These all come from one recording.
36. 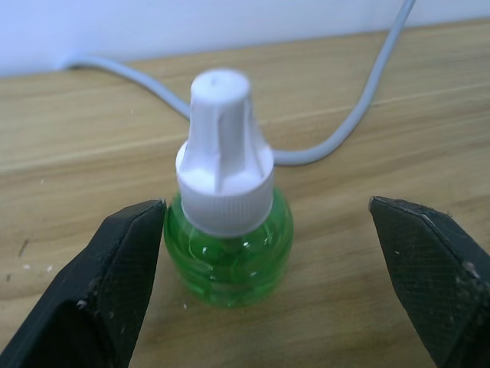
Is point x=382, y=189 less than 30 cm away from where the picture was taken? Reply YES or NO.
YES
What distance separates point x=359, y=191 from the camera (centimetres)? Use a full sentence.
The camera is separated from point x=359, y=191 by 13.8 cm.
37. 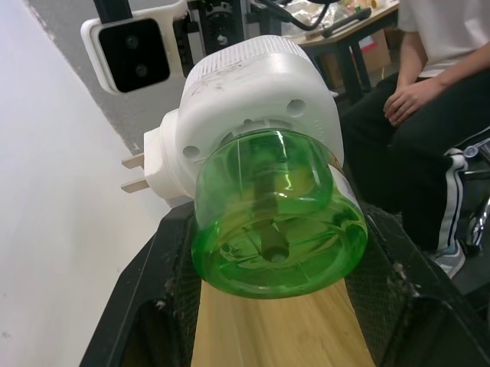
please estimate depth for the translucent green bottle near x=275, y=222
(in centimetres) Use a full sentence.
The camera depth at the translucent green bottle near x=275, y=222 is 6.5 cm.
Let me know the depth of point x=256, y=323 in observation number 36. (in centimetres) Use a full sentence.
The depth of point x=256, y=323 in observation number 36 is 10.1 cm.
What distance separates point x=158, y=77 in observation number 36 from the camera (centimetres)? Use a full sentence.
Judging by eye, point x=158, y=77 in observation number 36 is 21.7 cm from the camera.
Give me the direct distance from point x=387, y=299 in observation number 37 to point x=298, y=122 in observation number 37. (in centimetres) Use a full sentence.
Point x=298, y=122 in observation number 37 lies at a distance from point x=387, y=299 in observation number 37 of about 5.1 cm.
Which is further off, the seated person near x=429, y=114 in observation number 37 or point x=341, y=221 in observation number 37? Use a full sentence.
When the seated person near x=429, y=114 in observation number 37 and point x=341, y=221 in observation number 37 are compared by camera distance, the farther is the seated person near x=429, y=114 in observation number 37.
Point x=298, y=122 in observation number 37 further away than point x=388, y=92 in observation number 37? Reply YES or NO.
NO
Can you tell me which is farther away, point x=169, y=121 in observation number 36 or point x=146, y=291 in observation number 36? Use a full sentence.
Seen from the camera, of point x=169, y=121 in observation number 36 and point x=146, y=291 in observation number 36 the further one is point x=169, y=121 in observation number 36.
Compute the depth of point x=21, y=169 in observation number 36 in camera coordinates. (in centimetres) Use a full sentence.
The distance from the camera to point x=21, y=169 in observation number 36 is 15.5 cm.
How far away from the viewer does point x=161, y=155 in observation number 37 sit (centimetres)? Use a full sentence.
Point x=161, y=155 in observation number 37 lies at roughly 10.5 cm from the camera.
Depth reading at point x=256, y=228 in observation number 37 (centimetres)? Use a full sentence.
The z-distance from the camera to point x=256, y=228 in observation number 37 is 6.5 cm.
